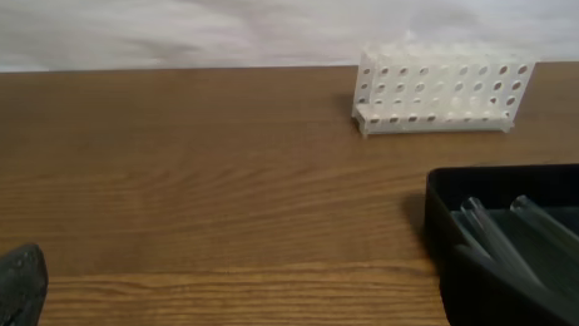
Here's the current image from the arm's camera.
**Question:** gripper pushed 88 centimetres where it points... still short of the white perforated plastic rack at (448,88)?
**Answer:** No

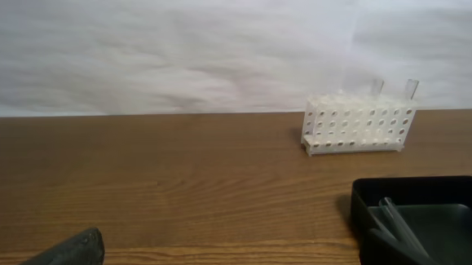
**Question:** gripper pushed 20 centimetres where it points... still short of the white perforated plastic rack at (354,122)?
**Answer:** Yes

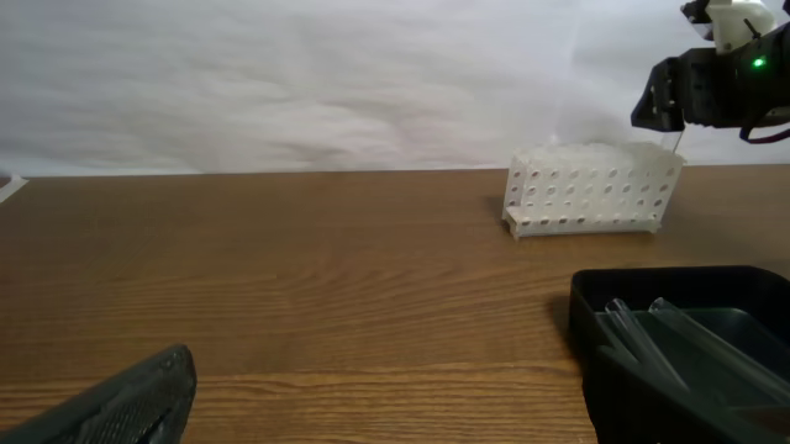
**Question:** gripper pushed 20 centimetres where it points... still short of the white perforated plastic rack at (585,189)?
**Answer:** Yes

